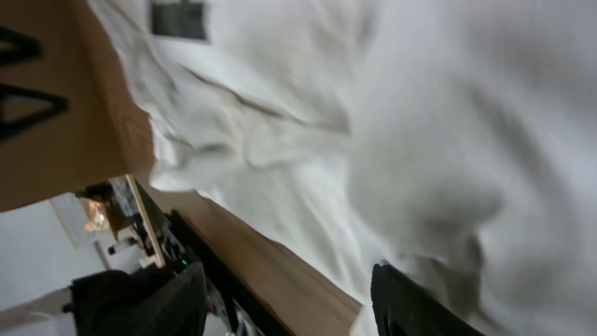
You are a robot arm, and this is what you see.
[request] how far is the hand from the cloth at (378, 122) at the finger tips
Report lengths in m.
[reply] 0.07
